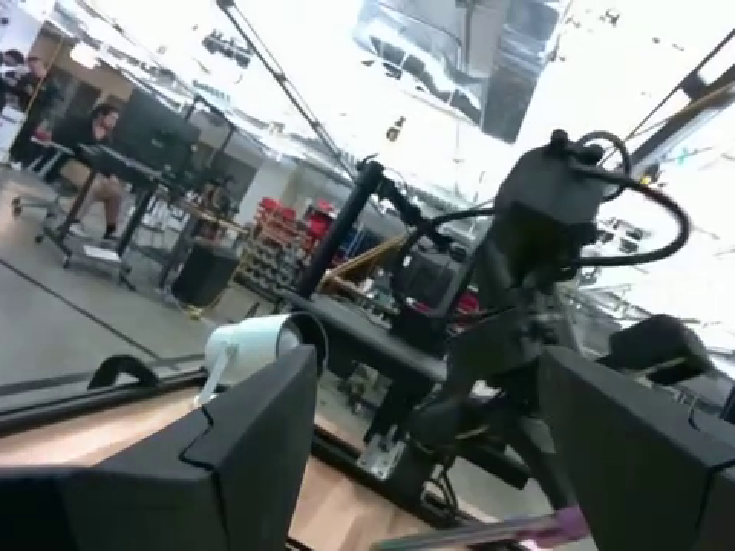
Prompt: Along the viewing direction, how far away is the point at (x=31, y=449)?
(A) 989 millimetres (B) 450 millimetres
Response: B

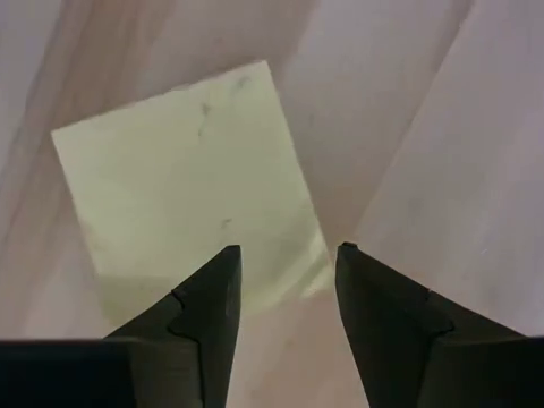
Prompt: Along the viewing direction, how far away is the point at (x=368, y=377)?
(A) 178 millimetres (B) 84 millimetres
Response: B

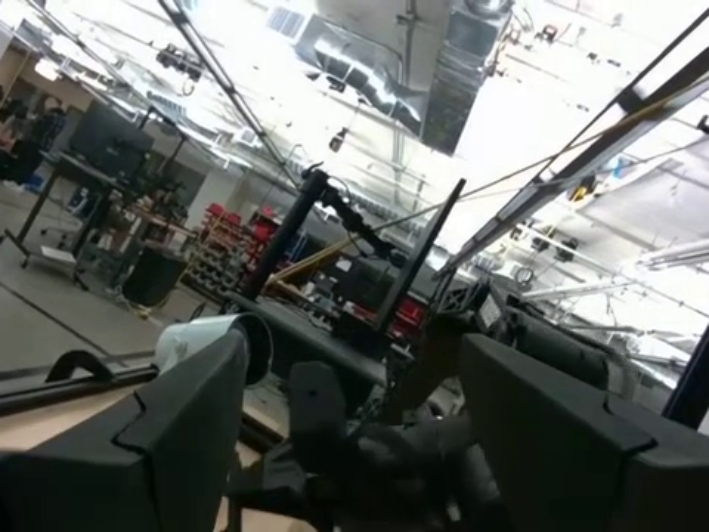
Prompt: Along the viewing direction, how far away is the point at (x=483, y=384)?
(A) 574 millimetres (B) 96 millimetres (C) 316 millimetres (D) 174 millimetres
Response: B

